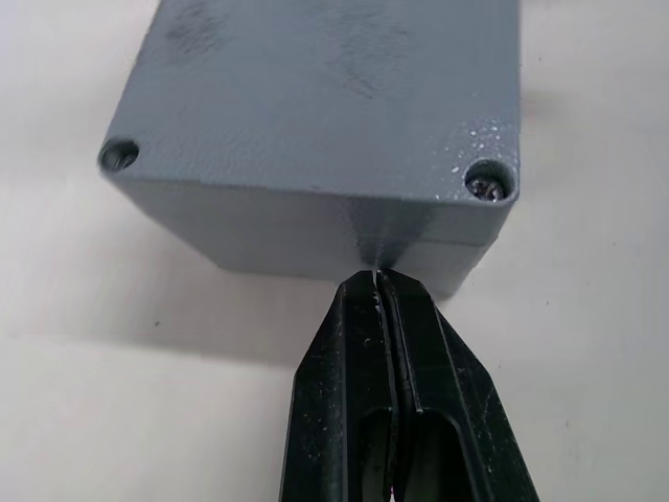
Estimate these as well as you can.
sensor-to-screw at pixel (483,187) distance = 0.069m
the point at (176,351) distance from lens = 0.113m
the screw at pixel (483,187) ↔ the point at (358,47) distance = 0.037m
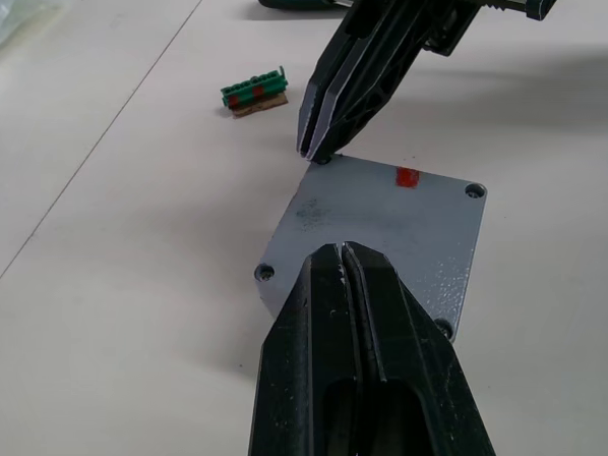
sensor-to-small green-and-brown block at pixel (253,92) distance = 0.279m
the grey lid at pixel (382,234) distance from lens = 0.155m
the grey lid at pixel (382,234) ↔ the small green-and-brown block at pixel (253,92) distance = 0.172m
